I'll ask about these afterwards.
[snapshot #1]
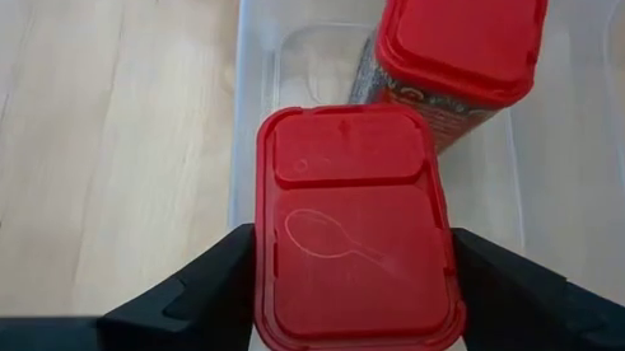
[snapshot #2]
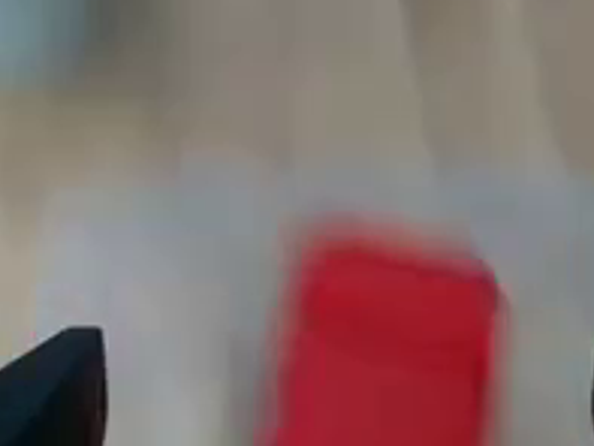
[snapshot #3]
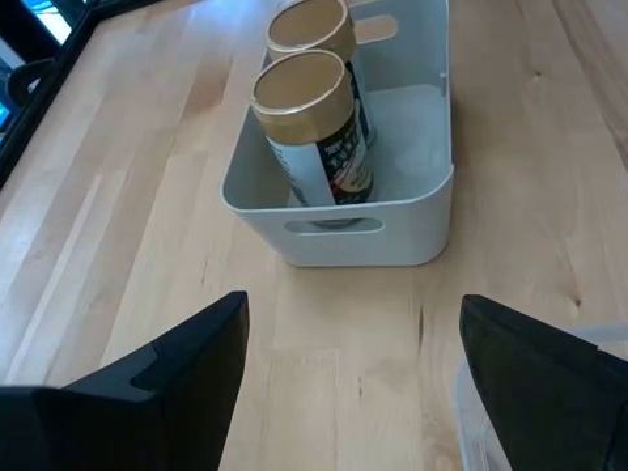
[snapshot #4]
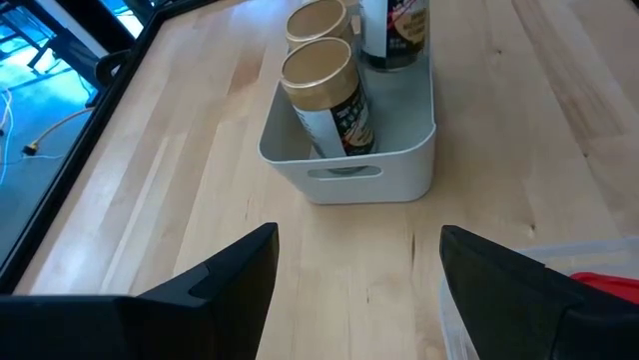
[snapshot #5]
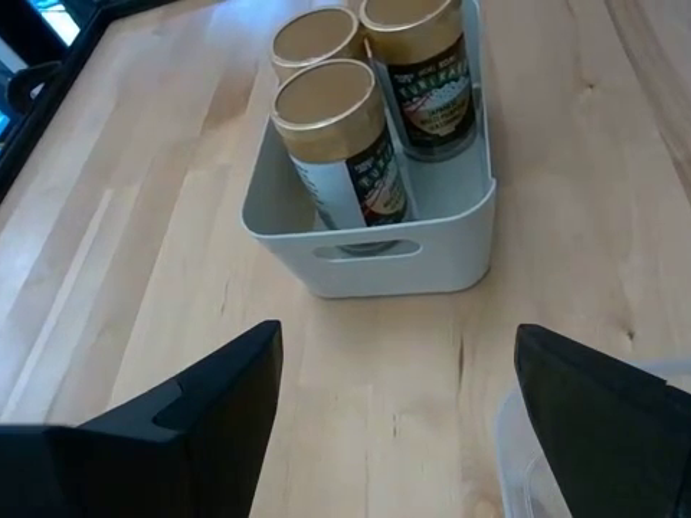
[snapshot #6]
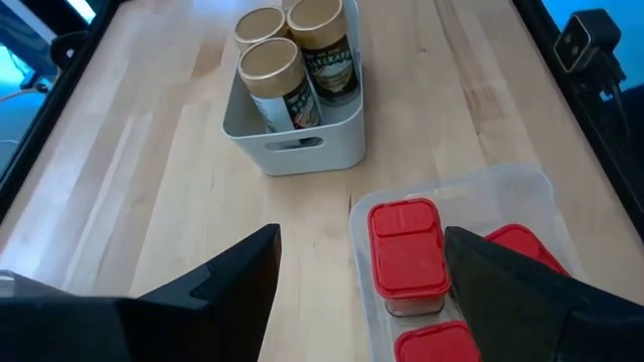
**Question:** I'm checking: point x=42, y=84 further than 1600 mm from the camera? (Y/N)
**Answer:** Y.

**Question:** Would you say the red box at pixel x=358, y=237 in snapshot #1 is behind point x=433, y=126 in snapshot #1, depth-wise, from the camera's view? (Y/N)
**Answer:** N.

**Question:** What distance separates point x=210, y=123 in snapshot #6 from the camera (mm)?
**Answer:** 445

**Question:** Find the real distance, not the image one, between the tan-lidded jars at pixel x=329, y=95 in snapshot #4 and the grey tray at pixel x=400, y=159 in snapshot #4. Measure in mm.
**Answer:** 70

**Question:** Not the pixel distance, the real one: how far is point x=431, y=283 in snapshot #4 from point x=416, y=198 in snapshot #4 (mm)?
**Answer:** 74

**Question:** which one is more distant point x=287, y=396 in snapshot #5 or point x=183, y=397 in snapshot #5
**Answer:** point x=287, y=396 in snapshot #5

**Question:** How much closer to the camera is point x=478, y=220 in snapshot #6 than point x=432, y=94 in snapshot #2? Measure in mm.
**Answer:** 55

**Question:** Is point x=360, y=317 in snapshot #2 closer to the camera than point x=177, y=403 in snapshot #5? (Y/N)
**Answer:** N.

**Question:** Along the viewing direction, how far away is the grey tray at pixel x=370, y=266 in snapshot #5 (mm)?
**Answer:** 263

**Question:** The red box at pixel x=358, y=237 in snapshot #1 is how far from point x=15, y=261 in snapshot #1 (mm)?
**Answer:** 166

